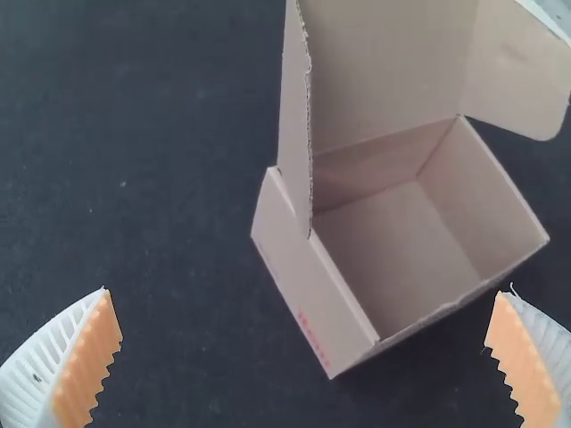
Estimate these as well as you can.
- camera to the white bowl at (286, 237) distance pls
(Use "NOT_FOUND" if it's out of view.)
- NOT_FOUND
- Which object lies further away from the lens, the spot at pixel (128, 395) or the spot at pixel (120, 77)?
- The spot at pixel (120, 77).
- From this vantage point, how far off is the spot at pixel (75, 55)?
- 43.7 centimetres.
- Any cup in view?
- No.
